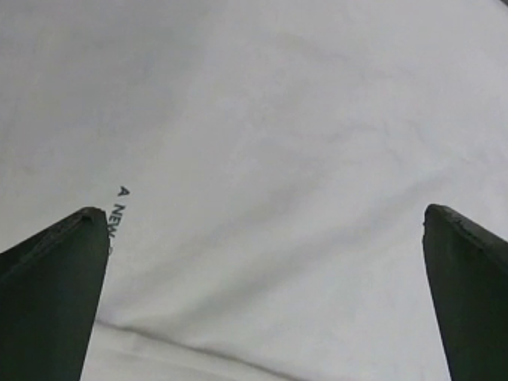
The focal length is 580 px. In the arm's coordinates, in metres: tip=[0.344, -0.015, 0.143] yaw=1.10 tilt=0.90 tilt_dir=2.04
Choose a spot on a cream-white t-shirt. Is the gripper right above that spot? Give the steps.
Cream-white t-shirt: at (267, 87)
Spot straight below the gripper: (93, 148)
Offset right in the picture ≈ 0.091 m
Offset up in the picture ≈ 0.022 m
Picture right, in the arm's axes = (cos(yaw), sin(yaw)) = (cos(1.10), sin(1.10)) = (0.454, 0.891)
Picture up, in the arm's axes = (-sin(yaw), cos(yaw)) = (-0.891, 0.454)
Move = offset right × picture right + offset up × picture up = 0.091 × (0.454, 0.891) + 0.022 × (-0.891, 0.454) = (0.022, 0.091) m
New position = tip + move = (0.344, -0.015) + (0.022, 0.091) = (0.366, 0.076) m
Distance to move = √(0.022² + 0.091²) = 0.094 m
Lined up (within 0.02 m)? 0.094 ≥ 0.02, so no
